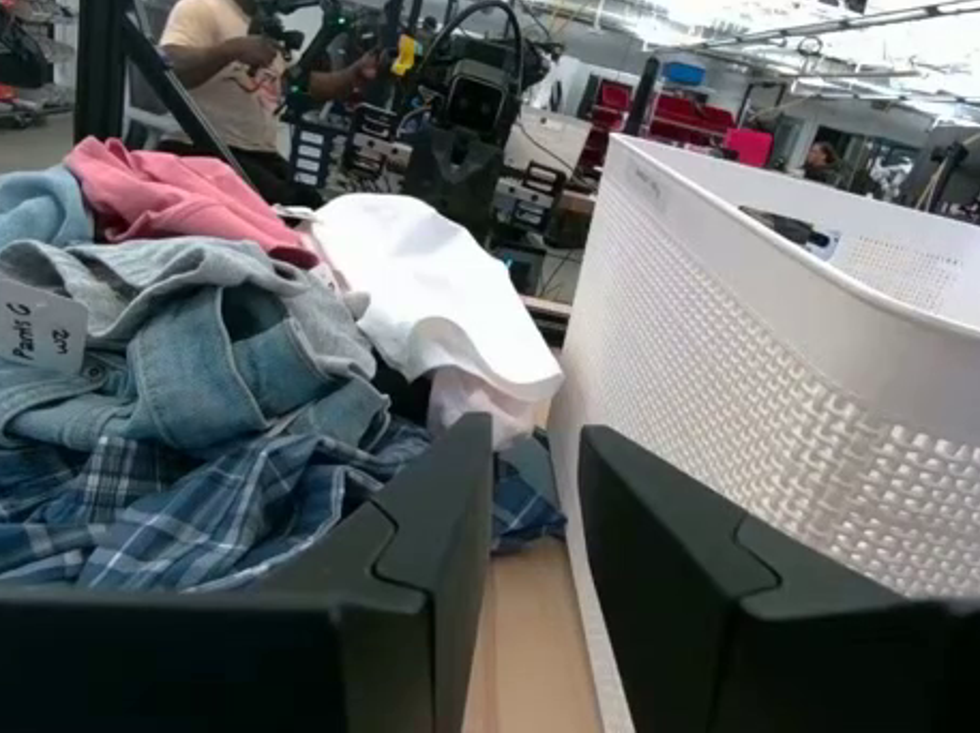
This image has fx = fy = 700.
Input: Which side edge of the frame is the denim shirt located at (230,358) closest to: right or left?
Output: left
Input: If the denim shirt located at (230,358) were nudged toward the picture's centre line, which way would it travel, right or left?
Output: right
